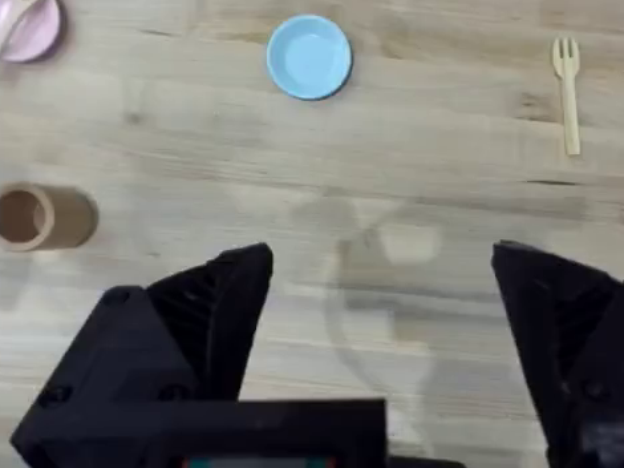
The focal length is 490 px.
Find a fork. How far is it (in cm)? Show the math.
Pixel: (568, 75)
Endpoints: (565, 37), (566, 154)
Apparent size = √((566 − 565)² + (154 − 37)²) = 117 px
True size ≈ 11.4 cm
Depth = focal length × true size / apparent size = 490 × 11.4 / 117 = 47.7 cm
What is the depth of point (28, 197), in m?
0.417
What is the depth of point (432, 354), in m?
0.468
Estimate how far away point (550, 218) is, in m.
0.473
